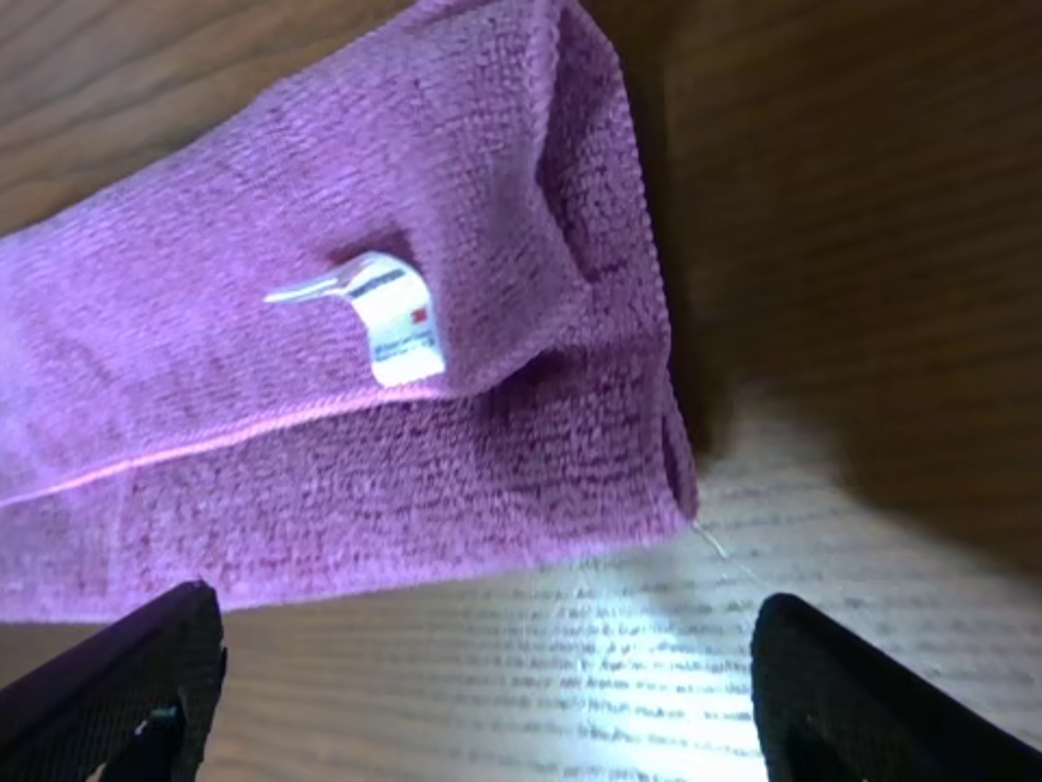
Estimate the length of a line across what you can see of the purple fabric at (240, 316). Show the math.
Real size ≈ 9.6 cm
Edges: (207, 136), (294, 599)
Apparent size = √((294 − 207)² + (599 − 136)²) = 471 px
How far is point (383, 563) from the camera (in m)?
0.138
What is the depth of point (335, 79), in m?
0.115
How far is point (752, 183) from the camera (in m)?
0.119
